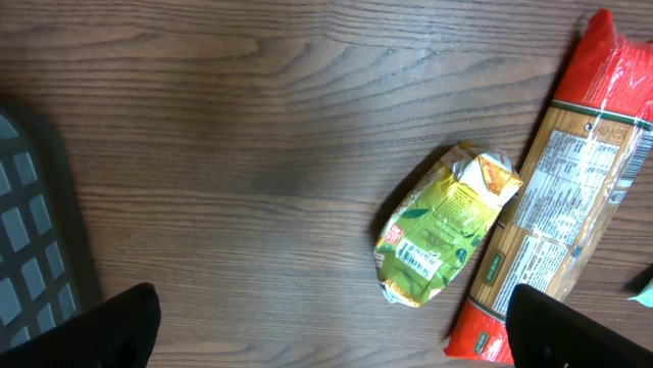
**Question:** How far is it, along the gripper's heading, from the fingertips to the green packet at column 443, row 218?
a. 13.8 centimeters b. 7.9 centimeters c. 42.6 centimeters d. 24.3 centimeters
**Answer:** a

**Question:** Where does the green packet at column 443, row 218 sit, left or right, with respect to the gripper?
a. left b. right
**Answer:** b

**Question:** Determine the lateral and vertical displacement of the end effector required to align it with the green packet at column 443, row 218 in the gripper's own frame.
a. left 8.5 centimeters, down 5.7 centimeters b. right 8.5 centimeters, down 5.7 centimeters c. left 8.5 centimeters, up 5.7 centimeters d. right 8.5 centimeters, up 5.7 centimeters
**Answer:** b

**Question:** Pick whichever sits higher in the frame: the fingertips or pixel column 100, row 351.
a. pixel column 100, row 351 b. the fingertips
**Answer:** b

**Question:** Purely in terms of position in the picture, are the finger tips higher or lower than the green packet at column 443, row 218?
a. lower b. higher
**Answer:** a

